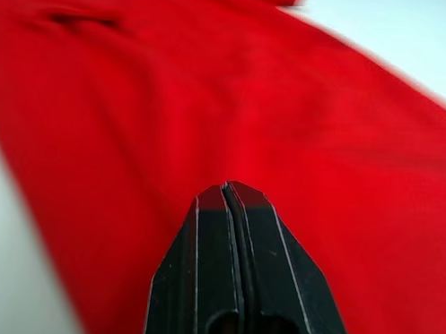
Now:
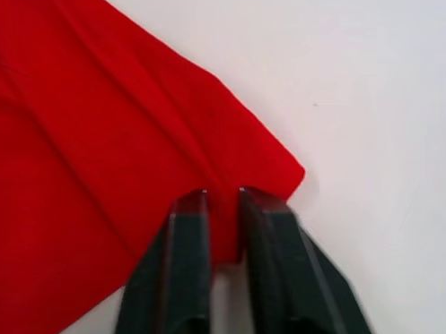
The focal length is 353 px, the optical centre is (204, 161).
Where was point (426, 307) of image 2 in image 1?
out of view
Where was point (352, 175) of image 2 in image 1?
out of view
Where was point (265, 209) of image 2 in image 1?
on the gripper
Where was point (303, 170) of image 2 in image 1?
out of view
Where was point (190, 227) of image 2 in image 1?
on the gripper
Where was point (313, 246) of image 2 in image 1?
on the gripper
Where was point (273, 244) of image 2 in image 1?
on the gripper
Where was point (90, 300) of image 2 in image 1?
out of view
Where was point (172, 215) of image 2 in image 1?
on the gripper
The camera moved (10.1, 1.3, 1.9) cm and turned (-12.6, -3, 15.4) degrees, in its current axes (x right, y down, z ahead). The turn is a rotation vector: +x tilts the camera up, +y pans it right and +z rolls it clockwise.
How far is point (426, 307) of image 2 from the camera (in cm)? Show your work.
Same point in image 1: out of view, so can't triangulate
Estimated depth ≈ 8.7 cm
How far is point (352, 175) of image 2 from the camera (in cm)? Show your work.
Same point in image 1: out of view, so can't triangulate
Estimated depth ≈ 10.6 cm
